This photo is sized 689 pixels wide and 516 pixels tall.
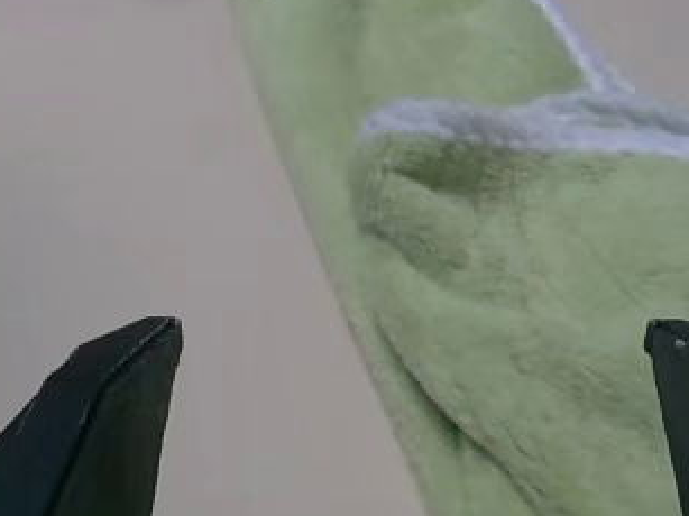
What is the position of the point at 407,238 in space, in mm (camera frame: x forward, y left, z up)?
(232, -16, 5)

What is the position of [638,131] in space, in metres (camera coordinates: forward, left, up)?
(0.256, -0.084, 0.036)

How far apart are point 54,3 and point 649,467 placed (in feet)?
0.868

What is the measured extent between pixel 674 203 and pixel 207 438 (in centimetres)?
13.6

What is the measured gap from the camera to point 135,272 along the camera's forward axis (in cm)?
23.7

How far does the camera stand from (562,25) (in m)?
0.324

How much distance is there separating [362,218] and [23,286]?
0.092m

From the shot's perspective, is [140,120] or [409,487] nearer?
[409,487]

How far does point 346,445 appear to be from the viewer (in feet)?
0.665

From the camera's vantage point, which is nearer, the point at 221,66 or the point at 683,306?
the point at 683,306

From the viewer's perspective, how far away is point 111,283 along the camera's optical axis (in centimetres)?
23.3

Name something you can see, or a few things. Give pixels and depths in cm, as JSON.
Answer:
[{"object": "cloth", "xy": [600, 342], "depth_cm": 21.4}]

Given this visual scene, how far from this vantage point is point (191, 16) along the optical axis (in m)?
0.330

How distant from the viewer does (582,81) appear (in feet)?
0.976

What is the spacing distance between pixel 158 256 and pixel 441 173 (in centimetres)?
8.0

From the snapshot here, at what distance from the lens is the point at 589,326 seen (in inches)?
8.60

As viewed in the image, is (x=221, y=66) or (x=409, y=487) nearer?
(x=409, y=487)

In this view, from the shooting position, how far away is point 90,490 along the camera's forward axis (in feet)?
0.293
